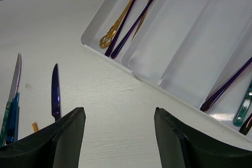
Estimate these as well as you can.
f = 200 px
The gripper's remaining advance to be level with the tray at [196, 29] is 24.1 centimeters.
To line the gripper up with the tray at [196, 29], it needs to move 14.5 centimeters to the right.
